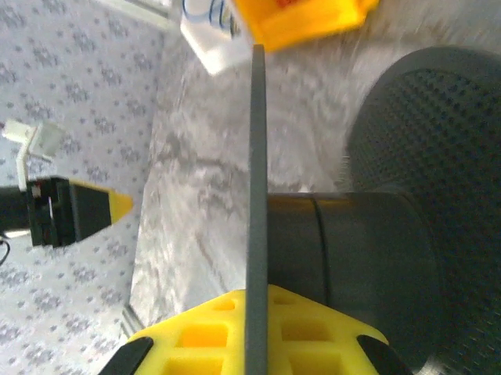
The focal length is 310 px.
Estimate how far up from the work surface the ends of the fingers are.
0.140 m
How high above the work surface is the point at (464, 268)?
0.057 m
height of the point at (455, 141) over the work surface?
0.053 m
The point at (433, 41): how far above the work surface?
0.000 m
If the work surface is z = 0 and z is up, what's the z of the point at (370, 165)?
0.033 m
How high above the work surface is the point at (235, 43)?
0.043 m
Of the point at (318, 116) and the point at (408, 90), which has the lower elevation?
the point at (318, 116)
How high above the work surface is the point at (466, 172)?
0.056 m
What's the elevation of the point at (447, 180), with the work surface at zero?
0.053 m
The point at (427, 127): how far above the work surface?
0.049 m
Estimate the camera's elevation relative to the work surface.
0.198 m
